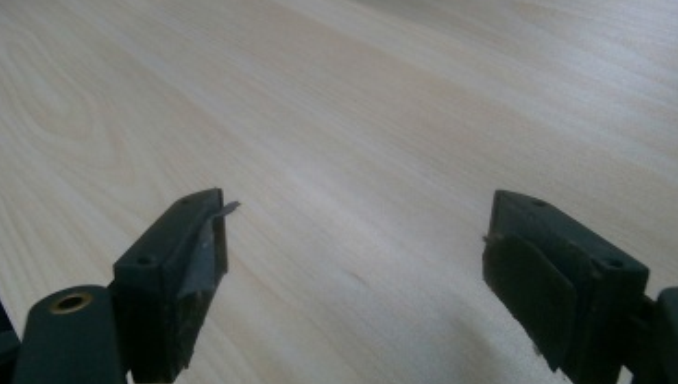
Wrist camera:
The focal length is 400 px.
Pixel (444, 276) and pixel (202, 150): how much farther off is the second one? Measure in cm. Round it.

4 centimetres behind.

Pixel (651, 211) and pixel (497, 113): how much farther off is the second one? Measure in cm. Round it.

3 centimetres behind.

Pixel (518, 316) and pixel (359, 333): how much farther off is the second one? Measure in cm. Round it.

4 centimetres behind.

